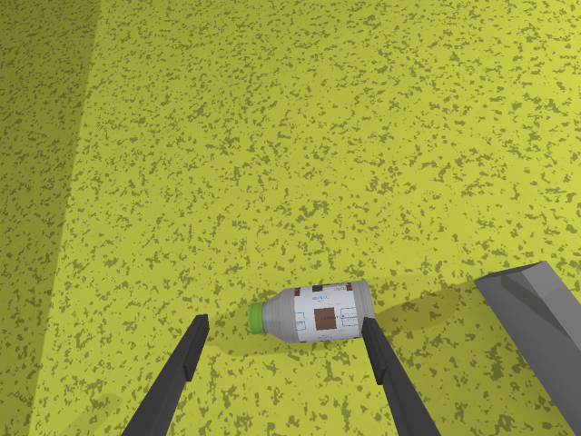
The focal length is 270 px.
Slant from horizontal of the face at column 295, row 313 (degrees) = 2 degrees
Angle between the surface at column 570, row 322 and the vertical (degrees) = 90 degrees
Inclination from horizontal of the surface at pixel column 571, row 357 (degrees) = 90 degrees
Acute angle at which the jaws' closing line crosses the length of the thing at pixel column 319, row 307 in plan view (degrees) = 6 degrees
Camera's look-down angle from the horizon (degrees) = 69 degrees
